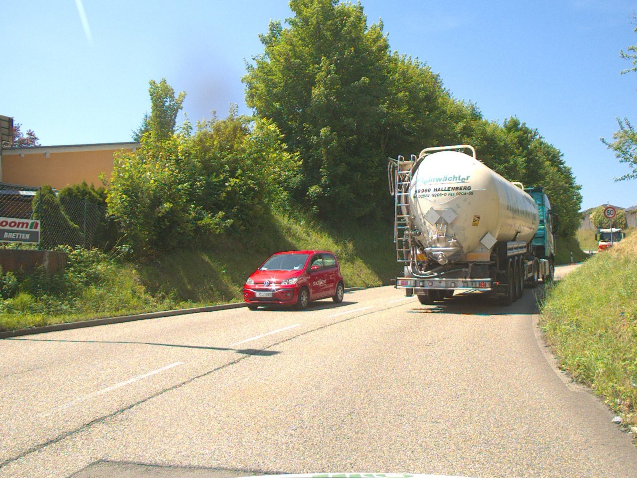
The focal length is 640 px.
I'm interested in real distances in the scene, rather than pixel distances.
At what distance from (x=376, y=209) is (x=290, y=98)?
25.0ft

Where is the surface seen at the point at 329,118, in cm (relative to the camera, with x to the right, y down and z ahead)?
(51, -544, 3034)

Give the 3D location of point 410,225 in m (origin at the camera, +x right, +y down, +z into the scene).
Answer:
(2.20, -0.31, 15.35)

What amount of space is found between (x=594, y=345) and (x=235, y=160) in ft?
62.4

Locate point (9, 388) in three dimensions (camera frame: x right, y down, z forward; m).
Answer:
(-3.56, 1.64, 7.47)

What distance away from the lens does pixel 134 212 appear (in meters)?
18.1

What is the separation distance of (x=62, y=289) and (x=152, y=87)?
9.83 meters

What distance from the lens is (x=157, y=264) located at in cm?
1841

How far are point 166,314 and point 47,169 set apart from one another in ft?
48.6

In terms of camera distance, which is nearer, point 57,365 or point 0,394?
point 0,394

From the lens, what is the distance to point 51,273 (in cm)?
1422

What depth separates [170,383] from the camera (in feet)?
25.4

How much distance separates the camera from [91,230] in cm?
1712

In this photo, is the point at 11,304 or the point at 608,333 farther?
the point at 11,304

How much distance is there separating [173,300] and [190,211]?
131 inches

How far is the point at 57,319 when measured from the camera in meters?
12.7

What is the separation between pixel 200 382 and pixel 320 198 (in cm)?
2517

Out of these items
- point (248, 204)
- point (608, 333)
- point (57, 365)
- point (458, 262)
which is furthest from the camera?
point (248, 204)

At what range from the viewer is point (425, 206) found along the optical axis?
595 inches

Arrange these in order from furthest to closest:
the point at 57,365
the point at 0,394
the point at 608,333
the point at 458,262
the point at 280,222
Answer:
the point at 280,222 > the point at 458,262 > the point at 57,365 > the point at 608,333 > the point at 0,394

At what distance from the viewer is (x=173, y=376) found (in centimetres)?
820

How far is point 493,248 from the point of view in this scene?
15571 millimetres

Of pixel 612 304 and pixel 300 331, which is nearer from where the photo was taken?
pixel 612 304
